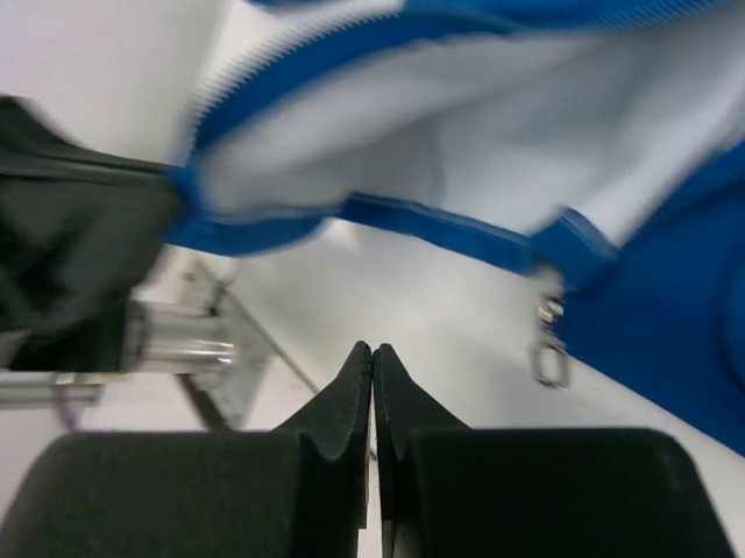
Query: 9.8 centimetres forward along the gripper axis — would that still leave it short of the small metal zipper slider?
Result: no
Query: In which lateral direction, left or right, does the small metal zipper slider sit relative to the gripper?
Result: Right!
